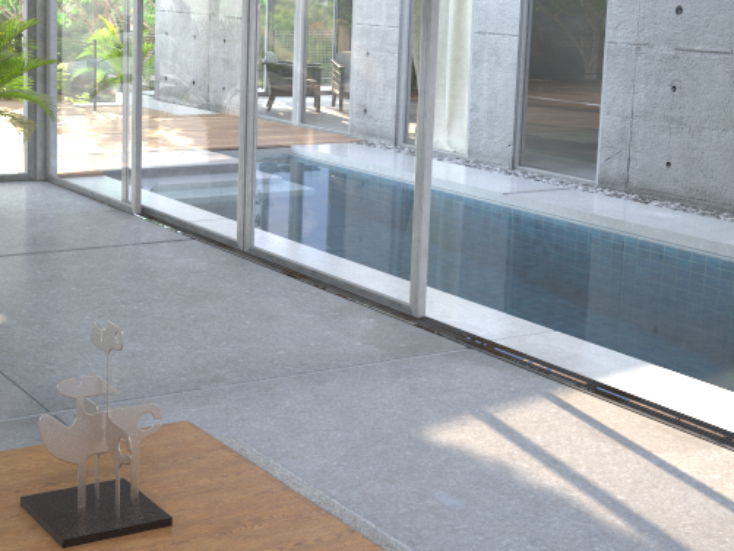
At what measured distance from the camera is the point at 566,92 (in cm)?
1176

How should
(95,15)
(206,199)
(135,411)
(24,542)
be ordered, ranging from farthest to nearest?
(95,15)
(206,199)
(135,411)
(24,542)

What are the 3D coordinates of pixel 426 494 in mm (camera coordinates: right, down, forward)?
(197, 746, 4540)

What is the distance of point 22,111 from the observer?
10.7 meters

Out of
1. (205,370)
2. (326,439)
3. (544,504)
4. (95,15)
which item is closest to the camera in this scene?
(544,504)

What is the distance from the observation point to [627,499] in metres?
4.61

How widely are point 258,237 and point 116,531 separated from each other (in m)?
5.00

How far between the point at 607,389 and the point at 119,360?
217cm

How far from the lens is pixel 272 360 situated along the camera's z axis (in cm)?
599

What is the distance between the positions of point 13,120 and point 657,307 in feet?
15.5

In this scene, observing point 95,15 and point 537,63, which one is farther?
point 537,63

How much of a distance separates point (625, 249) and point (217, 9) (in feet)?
10.8

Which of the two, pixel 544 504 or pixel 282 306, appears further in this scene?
pixel 282 306

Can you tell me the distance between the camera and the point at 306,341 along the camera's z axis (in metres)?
6.34

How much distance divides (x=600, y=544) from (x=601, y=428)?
1.12 m

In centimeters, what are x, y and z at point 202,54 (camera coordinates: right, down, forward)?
(-110, -147, 853)

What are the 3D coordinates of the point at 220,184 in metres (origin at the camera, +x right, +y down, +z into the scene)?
(-0.97, -0.60, 8.49)

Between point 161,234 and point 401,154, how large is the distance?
2.50 m

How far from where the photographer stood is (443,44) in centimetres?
1310

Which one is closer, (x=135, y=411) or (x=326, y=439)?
(x=135, y=411)

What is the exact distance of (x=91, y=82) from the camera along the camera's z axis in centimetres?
989

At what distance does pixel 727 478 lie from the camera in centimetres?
485

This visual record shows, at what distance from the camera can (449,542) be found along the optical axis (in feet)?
13.7
